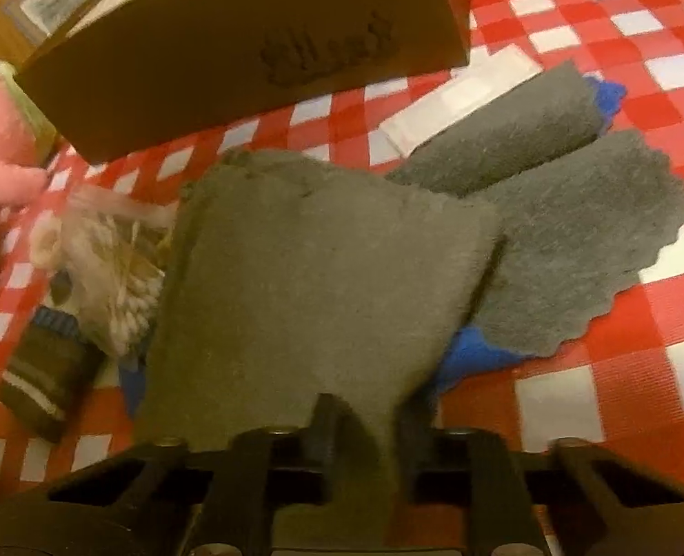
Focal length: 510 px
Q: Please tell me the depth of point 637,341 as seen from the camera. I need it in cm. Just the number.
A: 15.3
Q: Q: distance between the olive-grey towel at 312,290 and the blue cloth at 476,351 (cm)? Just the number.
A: 6.2
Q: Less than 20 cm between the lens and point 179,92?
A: No
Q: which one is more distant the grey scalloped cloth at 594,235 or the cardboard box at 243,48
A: cardboard box
